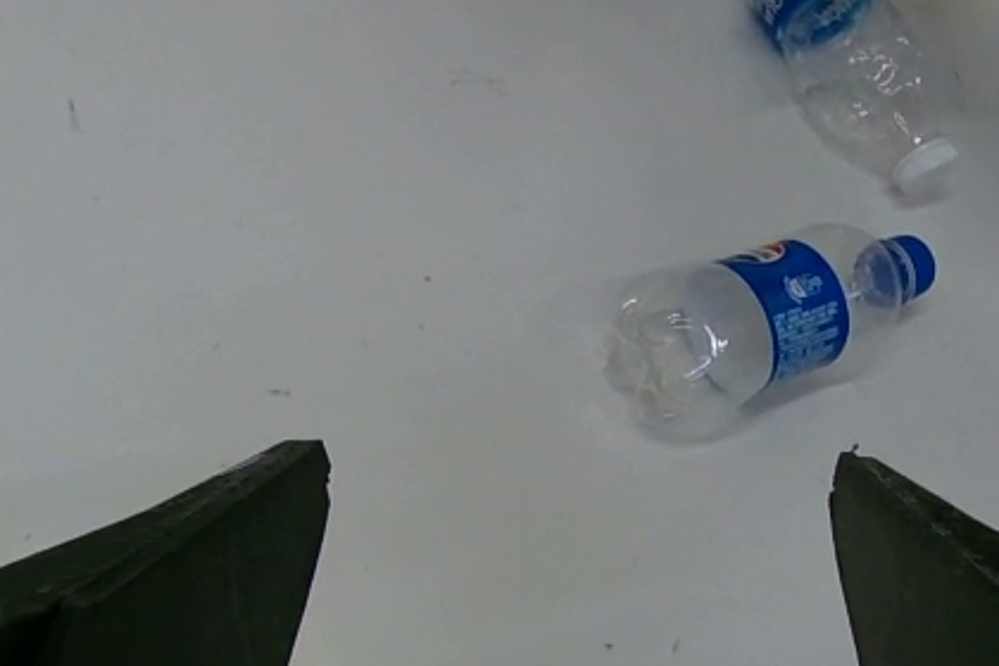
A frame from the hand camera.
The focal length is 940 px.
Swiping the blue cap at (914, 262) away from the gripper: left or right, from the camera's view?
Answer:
right
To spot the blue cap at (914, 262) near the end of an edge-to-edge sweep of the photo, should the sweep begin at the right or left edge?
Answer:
left
